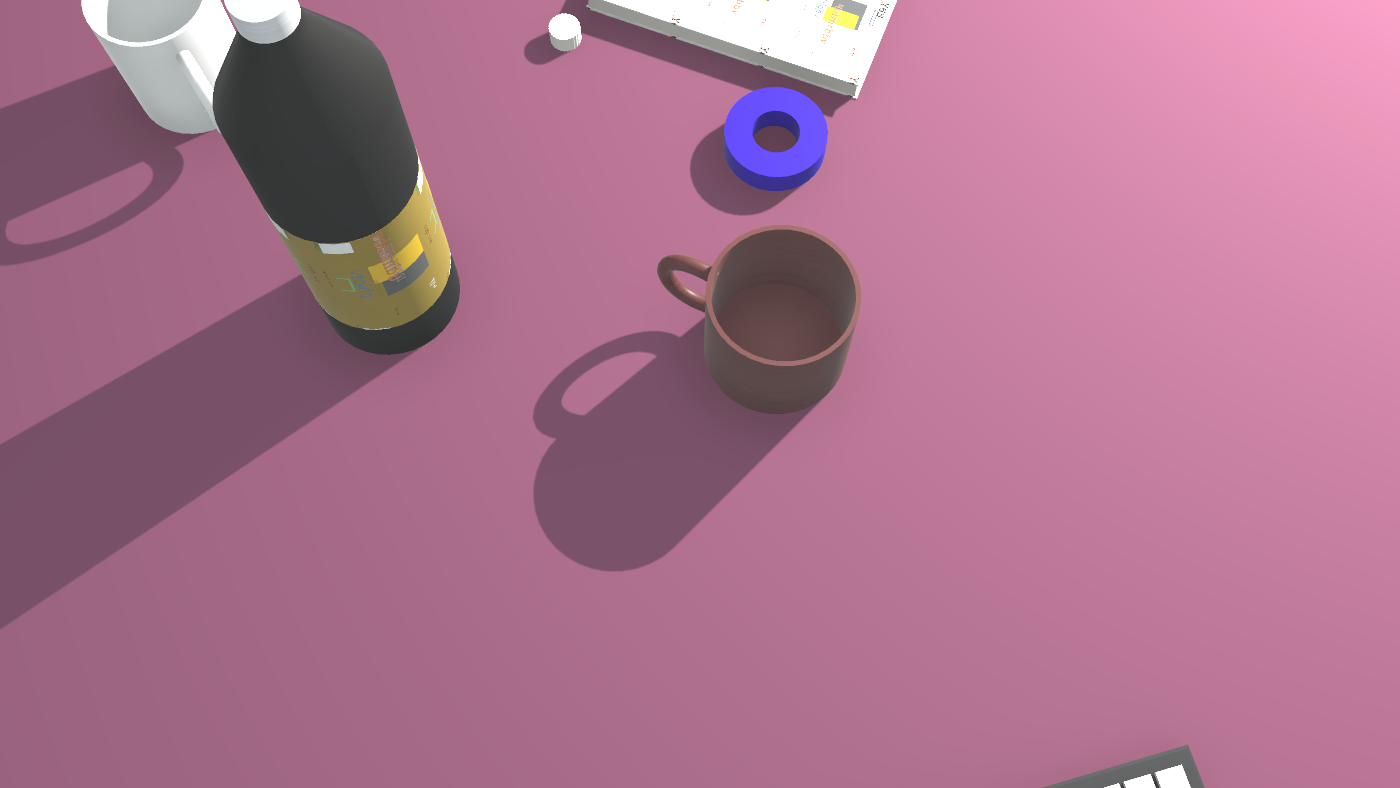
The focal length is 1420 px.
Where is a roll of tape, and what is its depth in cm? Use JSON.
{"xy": [780, 114], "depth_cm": 95.4}
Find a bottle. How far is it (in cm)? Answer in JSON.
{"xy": [337, 173], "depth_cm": 69.9}
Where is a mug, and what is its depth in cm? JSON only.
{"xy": [168, 60], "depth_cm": 88.5}
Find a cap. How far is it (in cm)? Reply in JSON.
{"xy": [565, 32], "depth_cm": 97.7}
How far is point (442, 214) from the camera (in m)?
0.94
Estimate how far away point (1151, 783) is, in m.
0.80
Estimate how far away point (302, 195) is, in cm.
71.1
